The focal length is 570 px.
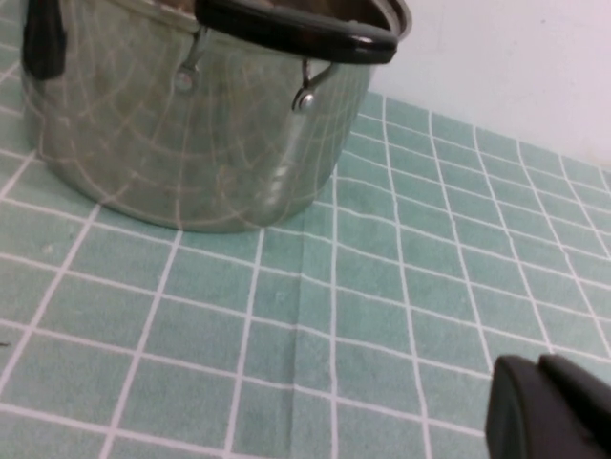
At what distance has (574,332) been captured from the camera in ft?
1.25

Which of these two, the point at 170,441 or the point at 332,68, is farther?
the point at 332,68

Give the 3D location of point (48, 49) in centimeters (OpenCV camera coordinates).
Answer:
(-12.8, -9.9, 29.3)

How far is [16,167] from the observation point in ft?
1.10

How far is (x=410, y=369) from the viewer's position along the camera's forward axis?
1.022 ft

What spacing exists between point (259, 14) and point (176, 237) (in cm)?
15.8

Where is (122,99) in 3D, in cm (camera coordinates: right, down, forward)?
(-8.7, -7.1, 28.4)

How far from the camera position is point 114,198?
1.069 feet

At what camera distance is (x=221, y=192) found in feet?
1.06

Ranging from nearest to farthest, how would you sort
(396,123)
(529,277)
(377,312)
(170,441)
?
(170,441) < (377,312) < (529,277) < (396,123)

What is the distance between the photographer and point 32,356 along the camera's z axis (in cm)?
25.0

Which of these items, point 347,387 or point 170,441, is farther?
point 347,387

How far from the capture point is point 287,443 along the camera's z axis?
25.6 cm

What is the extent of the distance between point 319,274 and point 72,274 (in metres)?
0.14

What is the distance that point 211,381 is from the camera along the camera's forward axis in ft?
0.88

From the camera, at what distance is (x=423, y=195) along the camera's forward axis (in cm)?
45.7

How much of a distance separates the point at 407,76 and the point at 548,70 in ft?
0.43

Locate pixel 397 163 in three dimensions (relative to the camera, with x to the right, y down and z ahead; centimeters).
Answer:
(8.2, -6.9, 48.4)

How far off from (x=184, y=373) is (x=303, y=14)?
0.16 meters

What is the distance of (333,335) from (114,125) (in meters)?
0.16

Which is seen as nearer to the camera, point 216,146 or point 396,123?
point 216,146

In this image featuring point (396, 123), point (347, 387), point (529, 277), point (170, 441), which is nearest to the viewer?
point (170, 441)

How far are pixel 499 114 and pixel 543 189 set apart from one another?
98mm
